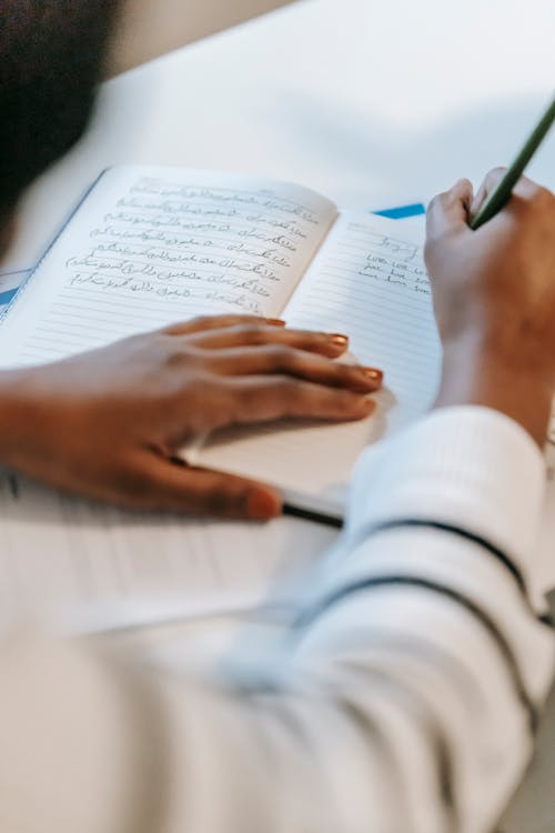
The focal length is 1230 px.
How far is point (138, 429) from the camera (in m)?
0.700
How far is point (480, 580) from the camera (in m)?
0.585
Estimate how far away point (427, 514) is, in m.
0.598
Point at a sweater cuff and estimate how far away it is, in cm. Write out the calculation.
Location: (456, 479)
Endpoints: (354, 472), (543, 483)
Span in pixels = √((543 - 354)² + (483 - 472)²) = 189 px
Actual span ≈ 9.5 cm
Depth = focal length × actual span / span in pixels = 1230 × 9.5 / 189 = 61.8 cm
